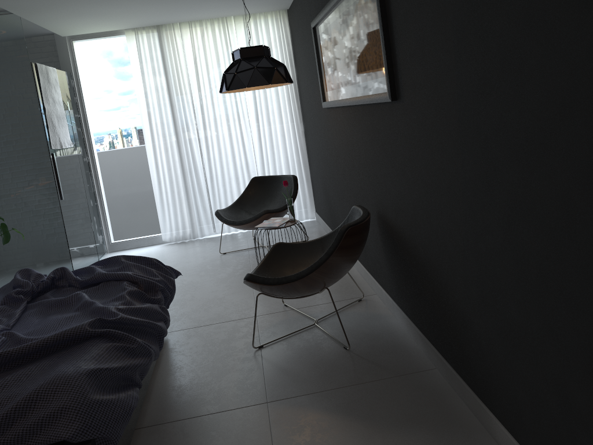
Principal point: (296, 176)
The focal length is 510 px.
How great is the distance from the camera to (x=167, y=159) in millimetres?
5885

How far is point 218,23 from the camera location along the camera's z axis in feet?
19.0

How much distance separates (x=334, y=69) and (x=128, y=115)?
10.0 feet

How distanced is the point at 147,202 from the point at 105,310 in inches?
151

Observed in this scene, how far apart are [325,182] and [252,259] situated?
1.04 m

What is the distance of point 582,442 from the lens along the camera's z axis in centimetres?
142

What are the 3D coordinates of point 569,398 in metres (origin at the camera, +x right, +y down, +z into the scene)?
(0.77, 0.63, 1.45)

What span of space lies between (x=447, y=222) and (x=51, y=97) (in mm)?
4207

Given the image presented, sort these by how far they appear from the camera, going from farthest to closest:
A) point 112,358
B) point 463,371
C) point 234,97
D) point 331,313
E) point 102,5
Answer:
point 234,97, point 102,5, point 331,313, point 463,371, point 112,358

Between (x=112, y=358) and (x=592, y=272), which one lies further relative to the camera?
(x=112, y=358)

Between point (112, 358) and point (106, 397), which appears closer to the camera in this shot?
point (106, 397)

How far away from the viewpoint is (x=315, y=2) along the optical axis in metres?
4.21

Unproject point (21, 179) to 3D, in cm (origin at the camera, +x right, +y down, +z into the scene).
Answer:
(-252, 3, 467)

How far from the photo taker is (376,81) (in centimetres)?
281

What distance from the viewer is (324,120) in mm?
4633

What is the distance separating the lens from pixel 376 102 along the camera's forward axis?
9.16 feet

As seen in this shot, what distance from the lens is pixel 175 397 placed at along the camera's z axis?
262cm

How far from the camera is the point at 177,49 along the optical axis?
5765 millimetres

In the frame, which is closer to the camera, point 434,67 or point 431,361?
point 434,67

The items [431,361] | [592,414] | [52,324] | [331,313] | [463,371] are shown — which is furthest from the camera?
[331,313]

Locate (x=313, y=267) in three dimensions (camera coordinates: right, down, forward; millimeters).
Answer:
(94, 501, 2813)

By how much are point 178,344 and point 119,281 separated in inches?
29.2

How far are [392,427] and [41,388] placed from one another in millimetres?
1386
